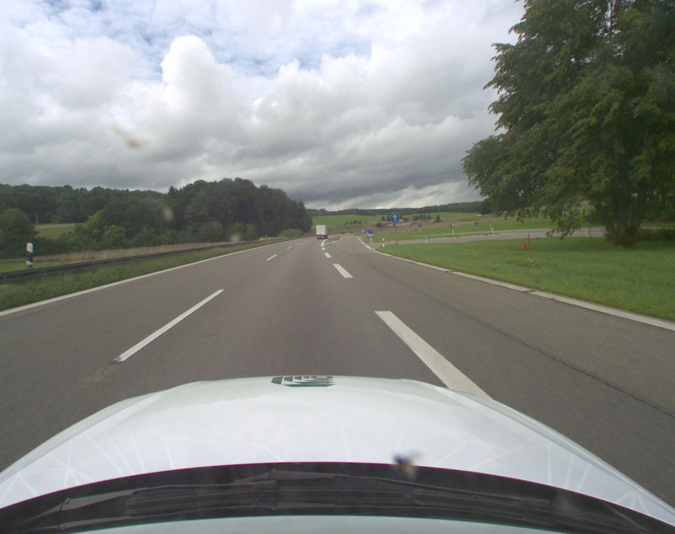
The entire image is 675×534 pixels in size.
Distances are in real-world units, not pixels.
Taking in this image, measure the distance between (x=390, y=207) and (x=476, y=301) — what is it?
22.2 metres

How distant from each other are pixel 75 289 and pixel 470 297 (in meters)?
10.4

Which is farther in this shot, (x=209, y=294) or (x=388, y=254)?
(x=388, y=254)

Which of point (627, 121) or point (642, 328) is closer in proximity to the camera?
point (642, 328)

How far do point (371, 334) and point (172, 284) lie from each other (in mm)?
7727

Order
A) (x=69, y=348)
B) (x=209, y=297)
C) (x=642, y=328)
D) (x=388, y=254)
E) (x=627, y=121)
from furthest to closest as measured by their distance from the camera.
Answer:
1. (x=388, y=254)
2. (x=627, y=121)
3. (x=209, y=297)
4. (x=642, y=328)
5. (x=69, y=348)

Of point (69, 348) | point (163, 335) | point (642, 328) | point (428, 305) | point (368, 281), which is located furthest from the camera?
point (368, 281)

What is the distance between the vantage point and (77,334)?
545 cm

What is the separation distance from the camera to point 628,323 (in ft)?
21.5

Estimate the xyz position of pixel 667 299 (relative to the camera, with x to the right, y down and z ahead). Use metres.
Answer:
(5.68, 0.52, 7.33)

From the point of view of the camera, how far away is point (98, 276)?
37.1 feet

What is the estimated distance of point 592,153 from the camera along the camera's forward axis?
60.1 feet

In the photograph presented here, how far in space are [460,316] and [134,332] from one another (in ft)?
18.3

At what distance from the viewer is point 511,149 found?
21.2 metres

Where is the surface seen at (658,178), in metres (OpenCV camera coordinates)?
(14.19, -3.97, 18.25)

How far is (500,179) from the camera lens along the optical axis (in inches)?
1016

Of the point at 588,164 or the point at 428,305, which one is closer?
the point at 428,305

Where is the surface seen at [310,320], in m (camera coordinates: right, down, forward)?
(-0.51, 0.90, 6.67)

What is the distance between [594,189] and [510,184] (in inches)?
206

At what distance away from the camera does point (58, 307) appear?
24.7 ft

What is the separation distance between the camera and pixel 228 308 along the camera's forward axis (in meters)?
7.67

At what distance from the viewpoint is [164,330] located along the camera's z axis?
583cm

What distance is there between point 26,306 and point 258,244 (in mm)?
39461
